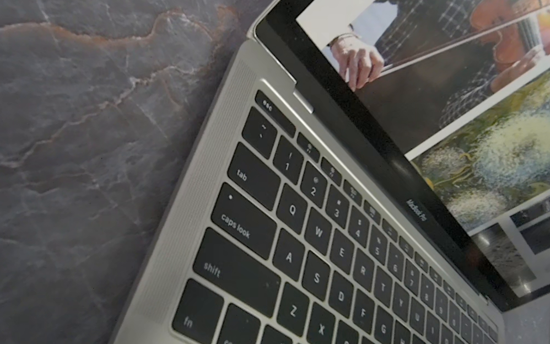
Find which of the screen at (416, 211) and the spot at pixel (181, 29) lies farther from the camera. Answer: It's the screen at (416, 211).
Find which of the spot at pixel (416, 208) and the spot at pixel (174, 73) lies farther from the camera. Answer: It's the spot at pixel (416, 208).
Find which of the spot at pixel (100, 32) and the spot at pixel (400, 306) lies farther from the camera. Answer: It's the spot at pixel (400, 306).
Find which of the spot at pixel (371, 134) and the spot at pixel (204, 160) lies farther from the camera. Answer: It's the spot at pixel (371, 134).
